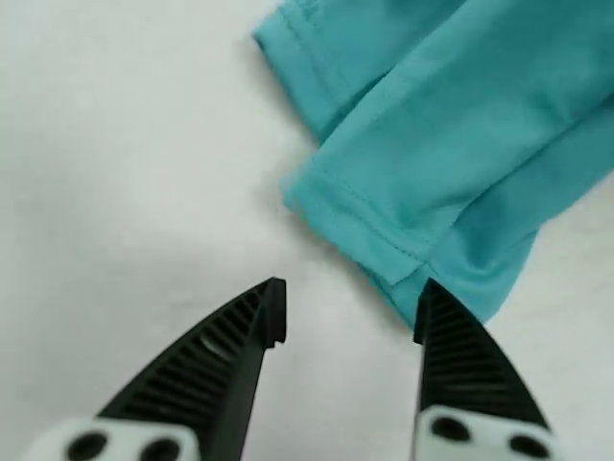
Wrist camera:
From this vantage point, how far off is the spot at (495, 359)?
It's about 93 mm away.
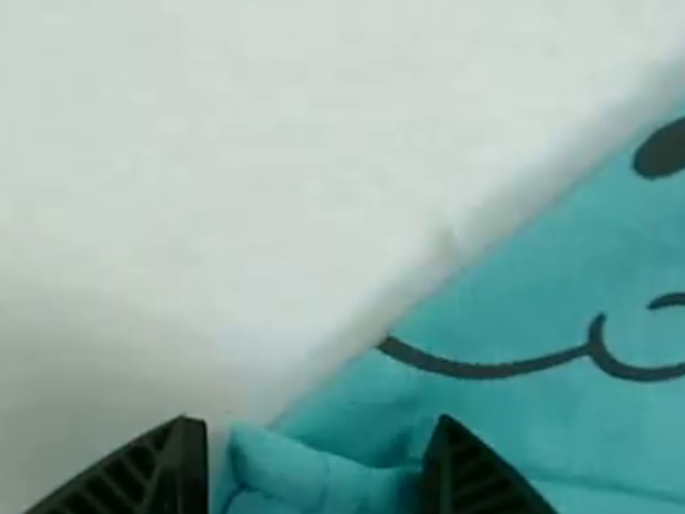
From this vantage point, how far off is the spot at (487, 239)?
It's about 134 mm away.
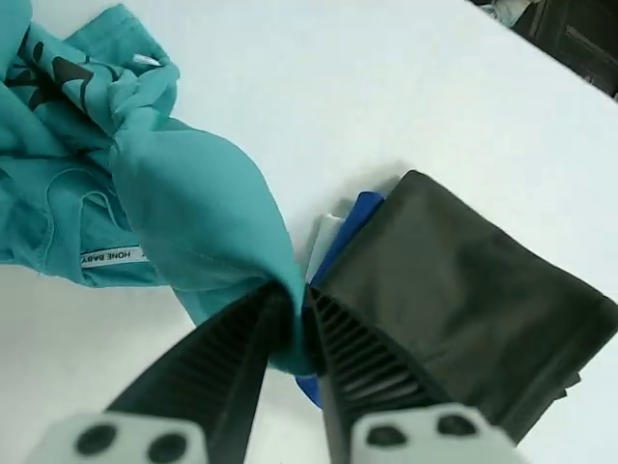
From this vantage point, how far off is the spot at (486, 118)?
It's about 359 mm away.
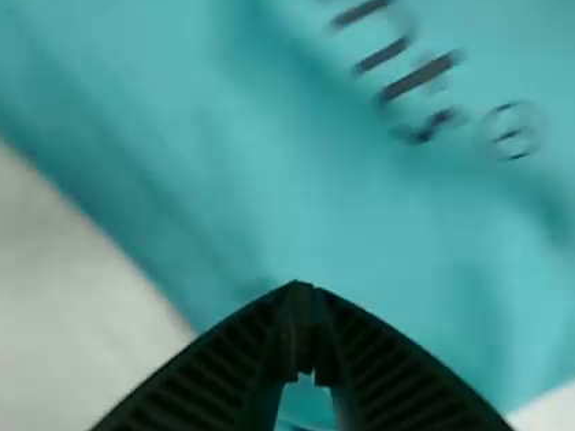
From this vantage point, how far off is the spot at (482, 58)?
It's about 134 mm away.
